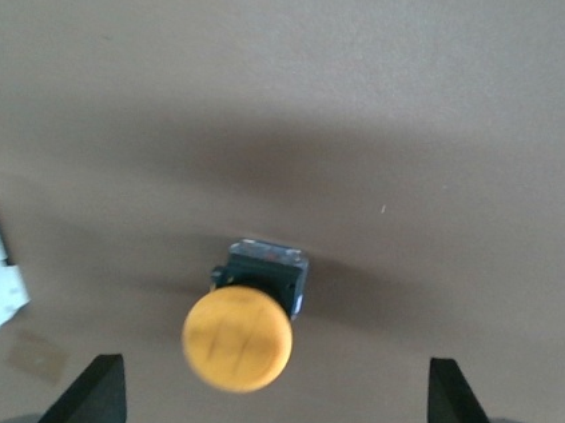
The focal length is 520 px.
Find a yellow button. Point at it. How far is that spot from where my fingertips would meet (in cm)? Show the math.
Where the fingertips would meet: at (281, 371), depth ~ 16.4 cm
Yellow button: at (237, 331), depth ~ 17.9 cm
Ahead = object depth - fingertip depth = 17.9 - 16.4 = 1.5 cm
Right of the fingertips ~ -1.6 cm
Down from the fingertips ~ -0.8 cm
Total distance = sqrt(ahead**2 + right**2 + down**2) = sqrt(1.5**2 + (-1.6)**2 + (-0.8)**2) = 2.3 cm
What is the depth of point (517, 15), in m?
0.232
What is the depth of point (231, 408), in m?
0.264
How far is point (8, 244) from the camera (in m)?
0.250
